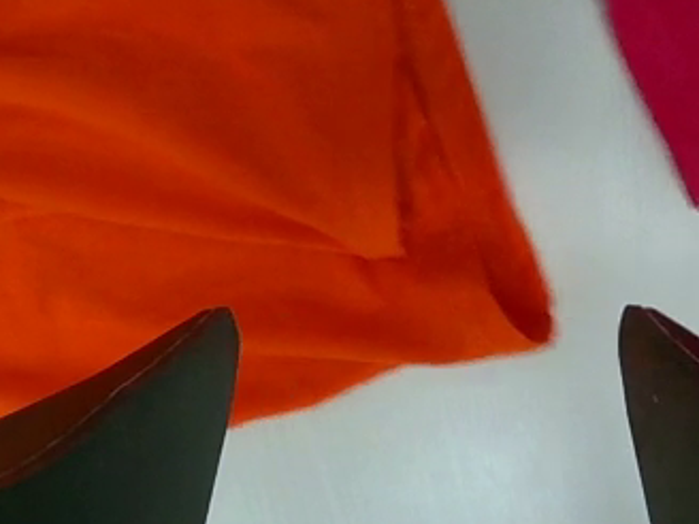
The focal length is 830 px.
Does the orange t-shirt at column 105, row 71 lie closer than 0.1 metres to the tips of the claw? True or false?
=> false
